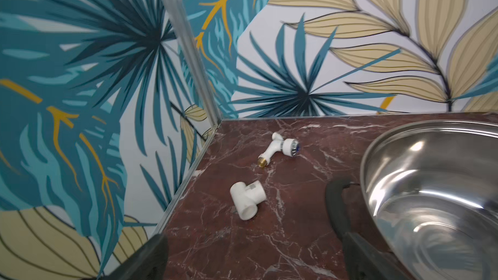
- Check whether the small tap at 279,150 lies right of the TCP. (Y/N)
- Y
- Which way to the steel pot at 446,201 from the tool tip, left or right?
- Looks like right.
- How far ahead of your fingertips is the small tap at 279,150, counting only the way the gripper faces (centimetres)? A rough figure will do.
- Roughly 31 centimetres ahead of the tips.
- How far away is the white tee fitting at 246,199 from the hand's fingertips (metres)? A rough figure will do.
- I'd put it at 0.24 metres.
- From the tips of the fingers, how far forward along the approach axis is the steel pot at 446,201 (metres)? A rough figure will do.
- Approx. 0.16 metres.
